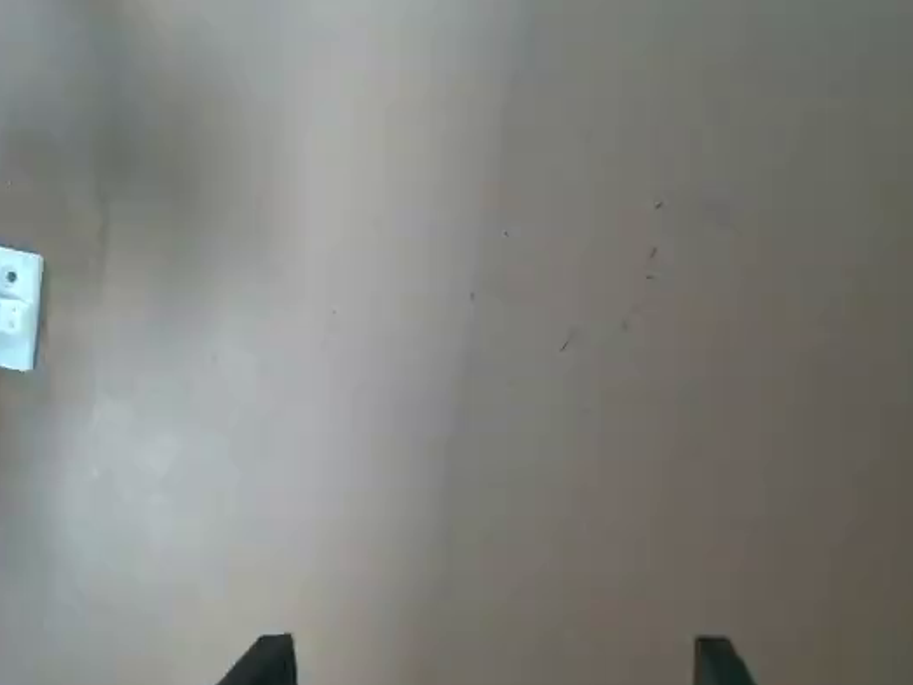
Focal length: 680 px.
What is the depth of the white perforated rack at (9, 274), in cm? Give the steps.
Physical size ~ 9.9 cm
Edge pixels: (10, 250), (10, 368)
Size in pixels = 368 - 250 = 118 px
Distance from the camera = focal length * physical size / size in pixels = 680 * 9.9 / 118 = 57.1 cm
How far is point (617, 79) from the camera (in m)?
0.521
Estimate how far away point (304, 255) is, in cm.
55.0
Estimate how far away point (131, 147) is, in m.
0.546
